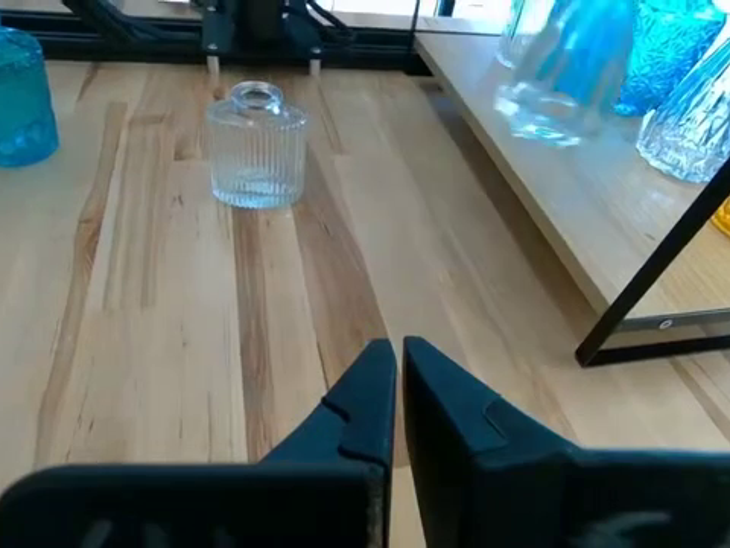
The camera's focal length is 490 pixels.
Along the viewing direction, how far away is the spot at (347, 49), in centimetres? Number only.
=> 55
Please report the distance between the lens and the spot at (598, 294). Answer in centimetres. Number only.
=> 29
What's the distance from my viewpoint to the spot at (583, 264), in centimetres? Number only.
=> 31
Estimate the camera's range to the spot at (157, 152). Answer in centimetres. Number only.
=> 40
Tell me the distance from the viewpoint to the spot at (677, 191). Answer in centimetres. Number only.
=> 38
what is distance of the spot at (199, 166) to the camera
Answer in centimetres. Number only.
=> 39
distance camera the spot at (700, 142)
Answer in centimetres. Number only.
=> 38
